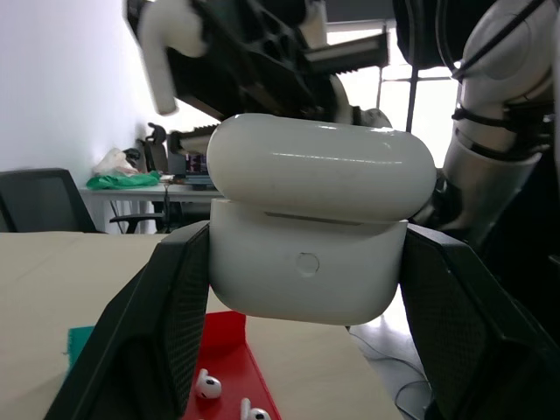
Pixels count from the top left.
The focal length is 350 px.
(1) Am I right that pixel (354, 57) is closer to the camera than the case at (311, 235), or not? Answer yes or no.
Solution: No
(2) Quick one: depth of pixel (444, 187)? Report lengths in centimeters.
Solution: Around 32 centimeters
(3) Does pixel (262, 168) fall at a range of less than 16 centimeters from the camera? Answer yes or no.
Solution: Yes
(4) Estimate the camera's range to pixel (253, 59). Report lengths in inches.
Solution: Around 4 inches
